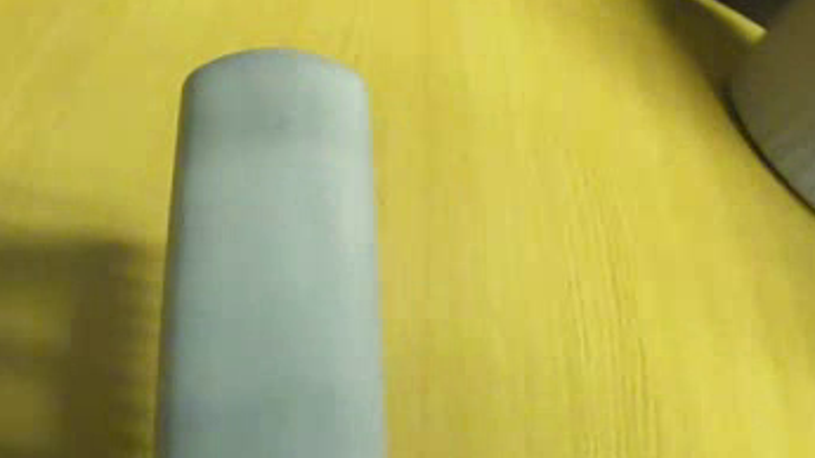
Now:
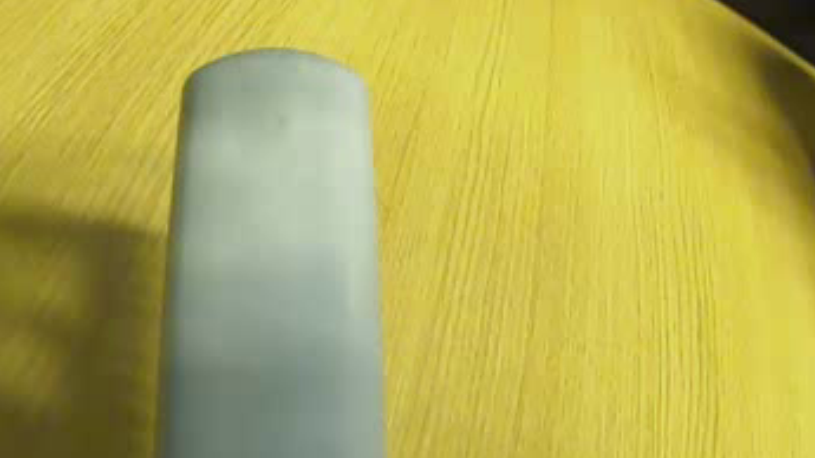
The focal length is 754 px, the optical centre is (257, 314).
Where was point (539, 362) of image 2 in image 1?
[428, 319]
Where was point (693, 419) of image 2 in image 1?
[611, 363]
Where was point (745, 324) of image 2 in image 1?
[660, 260]
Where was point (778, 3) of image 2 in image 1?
out of view
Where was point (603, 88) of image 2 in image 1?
[480, 37]
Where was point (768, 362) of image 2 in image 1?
[692, 296]
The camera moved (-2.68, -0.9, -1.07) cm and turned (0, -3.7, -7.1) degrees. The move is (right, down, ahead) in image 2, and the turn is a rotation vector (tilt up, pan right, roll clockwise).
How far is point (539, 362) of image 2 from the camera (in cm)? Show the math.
Same point in image 1: (428, 319)
Lens distortion: too large to triangulate
Depth by eye ≈ 24.2 cm
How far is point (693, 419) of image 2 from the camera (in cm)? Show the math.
Same point in image 1: (611, 363)
Lens distortion: too large to triangulate
Depth by eye ≈ 25.2 cm
